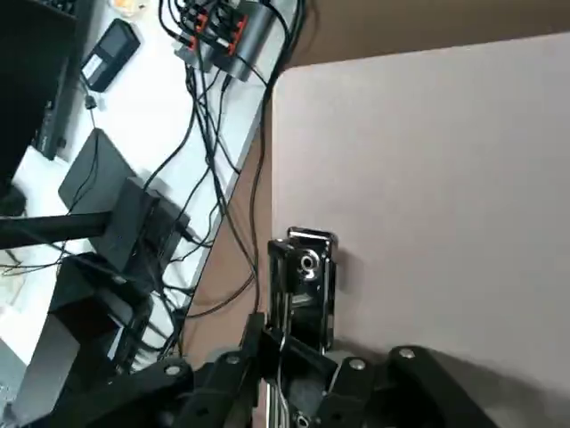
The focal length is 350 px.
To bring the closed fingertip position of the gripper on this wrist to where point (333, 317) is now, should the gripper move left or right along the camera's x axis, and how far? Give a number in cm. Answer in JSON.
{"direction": "right", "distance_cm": 2.6}

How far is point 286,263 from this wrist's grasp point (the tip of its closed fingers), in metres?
0.05

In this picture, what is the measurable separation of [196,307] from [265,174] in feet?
0.80

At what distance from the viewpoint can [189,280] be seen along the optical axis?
1.805 ft

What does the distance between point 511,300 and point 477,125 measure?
0.06 meters

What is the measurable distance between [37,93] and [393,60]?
1.550 ft

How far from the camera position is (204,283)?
0.54m

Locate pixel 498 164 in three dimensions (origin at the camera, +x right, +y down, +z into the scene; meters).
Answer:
(0.067, -0.017, 0.108)

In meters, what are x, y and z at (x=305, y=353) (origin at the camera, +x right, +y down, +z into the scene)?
(0.006, 0.044, 0.112)

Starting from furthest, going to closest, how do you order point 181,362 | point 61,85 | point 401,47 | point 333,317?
point 61,85
point 401,47
point 333,317
point 181,362

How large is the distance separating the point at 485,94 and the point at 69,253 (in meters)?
0.70

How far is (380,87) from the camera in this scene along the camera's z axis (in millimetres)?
119

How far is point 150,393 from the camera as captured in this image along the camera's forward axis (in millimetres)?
93

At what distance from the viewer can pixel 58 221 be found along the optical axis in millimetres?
501

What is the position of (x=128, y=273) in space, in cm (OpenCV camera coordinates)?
(-25.2, 8.7, 54.9)

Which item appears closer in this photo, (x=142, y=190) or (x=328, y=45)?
(x=328, y=45)

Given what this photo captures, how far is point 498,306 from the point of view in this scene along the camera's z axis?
0.11 metres

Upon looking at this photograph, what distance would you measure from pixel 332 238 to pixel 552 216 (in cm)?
6.9

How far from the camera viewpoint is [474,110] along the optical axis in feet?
0.36

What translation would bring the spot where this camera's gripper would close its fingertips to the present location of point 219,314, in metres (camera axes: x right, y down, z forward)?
(-0.095, 0.096, 0.374)

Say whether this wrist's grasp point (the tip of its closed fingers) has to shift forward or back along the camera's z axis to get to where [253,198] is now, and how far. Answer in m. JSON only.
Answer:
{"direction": "forward", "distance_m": 0.330}

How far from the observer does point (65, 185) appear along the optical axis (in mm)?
653

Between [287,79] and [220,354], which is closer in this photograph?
[220,354]

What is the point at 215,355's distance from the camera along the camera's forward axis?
4.35 inches

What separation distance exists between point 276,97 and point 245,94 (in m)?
0.37

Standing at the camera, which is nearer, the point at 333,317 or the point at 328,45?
the point at 333,317

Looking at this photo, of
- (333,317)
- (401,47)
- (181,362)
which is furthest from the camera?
(401,47)
